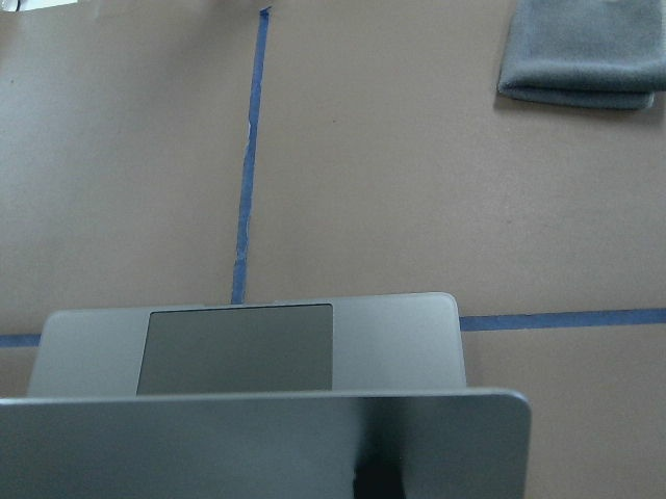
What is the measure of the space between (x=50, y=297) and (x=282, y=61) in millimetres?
294

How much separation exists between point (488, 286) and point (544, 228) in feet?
0.20

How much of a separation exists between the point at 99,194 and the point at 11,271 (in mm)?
95

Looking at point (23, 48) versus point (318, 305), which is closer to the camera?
point (318, 305)

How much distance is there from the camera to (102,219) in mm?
413

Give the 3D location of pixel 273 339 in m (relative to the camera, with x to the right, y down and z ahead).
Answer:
(-0.042, 0.063, 0.332)

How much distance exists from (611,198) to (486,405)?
0.28m

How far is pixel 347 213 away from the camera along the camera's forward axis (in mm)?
377

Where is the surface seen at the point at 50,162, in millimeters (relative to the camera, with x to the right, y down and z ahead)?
(-268, -81, 454)

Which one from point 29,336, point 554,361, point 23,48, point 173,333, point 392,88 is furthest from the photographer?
point 23,48

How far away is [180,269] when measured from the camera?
14.90 inches

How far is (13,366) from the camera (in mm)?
364

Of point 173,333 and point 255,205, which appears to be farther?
point 255,205

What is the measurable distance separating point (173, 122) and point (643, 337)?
0.42 meters

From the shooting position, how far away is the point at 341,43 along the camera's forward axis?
0.46 m

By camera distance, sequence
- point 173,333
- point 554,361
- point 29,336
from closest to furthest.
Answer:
point 554,361
point 173,333
point 29,336

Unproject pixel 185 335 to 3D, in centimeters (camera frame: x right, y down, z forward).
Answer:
(-10.6, 6.2, 34.4)

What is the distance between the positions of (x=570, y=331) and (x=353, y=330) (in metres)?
0.14

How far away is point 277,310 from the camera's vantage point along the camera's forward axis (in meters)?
0.34

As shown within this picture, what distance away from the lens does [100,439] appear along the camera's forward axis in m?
0.15

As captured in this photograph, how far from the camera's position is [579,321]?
0.31 m

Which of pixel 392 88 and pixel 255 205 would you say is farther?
pixel 392 88

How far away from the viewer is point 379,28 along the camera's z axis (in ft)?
1.52
